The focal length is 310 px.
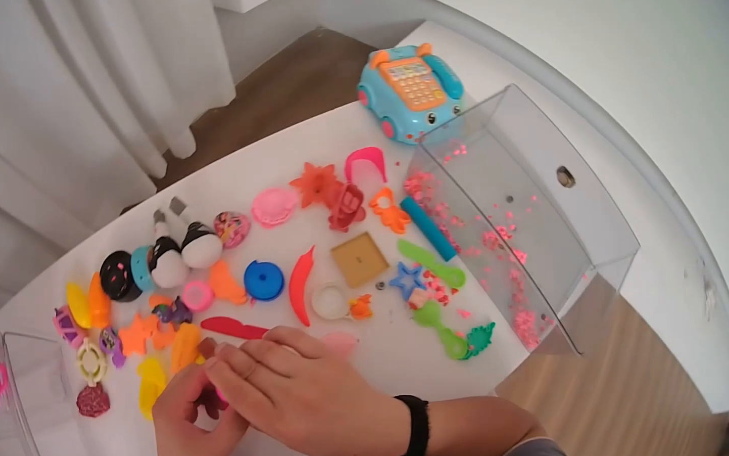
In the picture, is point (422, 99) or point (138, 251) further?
point (422, 99)

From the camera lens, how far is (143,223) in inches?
13.81

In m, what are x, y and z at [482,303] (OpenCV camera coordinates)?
(0.162, 0.100, 0.390)

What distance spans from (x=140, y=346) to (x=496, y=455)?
0.453 m

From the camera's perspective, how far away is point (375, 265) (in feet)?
1.270

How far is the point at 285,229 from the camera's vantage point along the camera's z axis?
386 millimetres

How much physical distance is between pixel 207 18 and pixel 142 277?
74.9 cm

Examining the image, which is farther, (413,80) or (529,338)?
(413,80)

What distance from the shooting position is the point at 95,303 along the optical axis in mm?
282

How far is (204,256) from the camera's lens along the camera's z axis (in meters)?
0.328

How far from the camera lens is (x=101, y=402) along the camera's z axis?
0.249m

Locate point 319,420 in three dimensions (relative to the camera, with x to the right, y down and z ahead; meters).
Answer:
(-0.030, 0.140, 0.193)

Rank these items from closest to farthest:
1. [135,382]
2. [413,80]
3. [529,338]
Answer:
[135,382], [529,338], [413,80]

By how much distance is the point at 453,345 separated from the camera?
1.185 ft

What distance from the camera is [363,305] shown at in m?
0.359

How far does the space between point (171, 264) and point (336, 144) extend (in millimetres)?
283

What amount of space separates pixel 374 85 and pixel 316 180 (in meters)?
0.176

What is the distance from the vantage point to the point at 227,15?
1.180m

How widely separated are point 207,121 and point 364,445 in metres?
1.430

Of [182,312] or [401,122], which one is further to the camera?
[401,122]

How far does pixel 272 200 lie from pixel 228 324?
0.169 metres

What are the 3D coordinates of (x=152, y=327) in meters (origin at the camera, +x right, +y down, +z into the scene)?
(-0.262, 0.124, 0.308)

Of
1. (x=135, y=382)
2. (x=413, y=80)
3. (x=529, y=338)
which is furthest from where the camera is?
(x=413, y=80)
